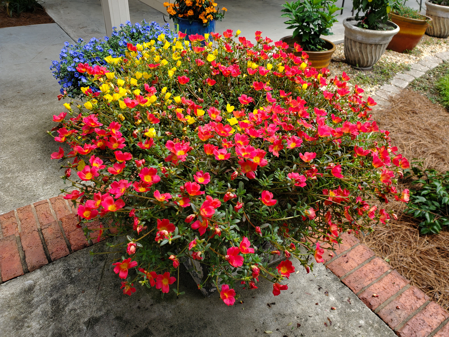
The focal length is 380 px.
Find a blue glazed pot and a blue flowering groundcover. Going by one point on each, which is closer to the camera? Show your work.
Blue glazed pot: pixel (195, 27), depth ≈ 235.8 cm
Blue flowering groundcover: pixel (102, 51), depth ≈ 171.1 cm
Comparison: 171.1 < 235.8
Answer: blue flowering groundcover
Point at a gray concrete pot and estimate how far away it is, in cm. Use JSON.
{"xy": [365, 43], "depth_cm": 257.9}
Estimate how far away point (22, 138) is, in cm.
173.4
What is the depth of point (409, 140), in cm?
197.5
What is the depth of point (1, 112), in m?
1.886
